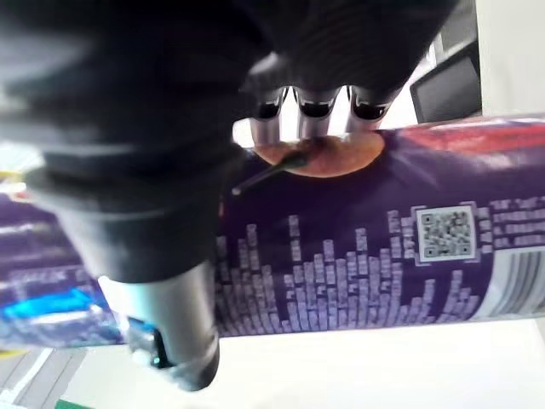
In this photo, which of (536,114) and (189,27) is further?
(536,114)

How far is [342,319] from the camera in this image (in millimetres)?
89

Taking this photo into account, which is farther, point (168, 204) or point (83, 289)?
point (83, 289)

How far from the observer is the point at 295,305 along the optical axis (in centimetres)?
8.8

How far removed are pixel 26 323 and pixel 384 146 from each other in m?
0.136

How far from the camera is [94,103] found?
0.130ft

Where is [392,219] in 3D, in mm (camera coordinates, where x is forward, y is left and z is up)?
(80, -39, -2)

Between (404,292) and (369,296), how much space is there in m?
0.011

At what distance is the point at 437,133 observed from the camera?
88 mm

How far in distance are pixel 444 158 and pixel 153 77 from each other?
0.086m

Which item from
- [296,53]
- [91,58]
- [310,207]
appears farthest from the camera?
[310,207]

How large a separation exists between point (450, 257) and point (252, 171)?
6.8 centimetres

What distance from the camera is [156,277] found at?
61 millimetres

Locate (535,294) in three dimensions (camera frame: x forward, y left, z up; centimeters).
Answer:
(8.4, -8.9, -2.7)

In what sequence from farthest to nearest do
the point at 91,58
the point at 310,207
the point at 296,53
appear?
the point at 310,207
the point at 296,53
the point at 91,58

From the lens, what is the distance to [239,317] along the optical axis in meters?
0.092

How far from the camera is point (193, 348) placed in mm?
76

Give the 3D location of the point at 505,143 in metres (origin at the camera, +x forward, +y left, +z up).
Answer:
(0.083, -0.078, 0.023)

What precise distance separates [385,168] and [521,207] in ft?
0.135

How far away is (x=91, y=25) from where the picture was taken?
0.034 metres

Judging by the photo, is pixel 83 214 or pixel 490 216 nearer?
pixel 83 214

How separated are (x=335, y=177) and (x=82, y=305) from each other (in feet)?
0.304

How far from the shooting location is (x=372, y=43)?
6.0cm
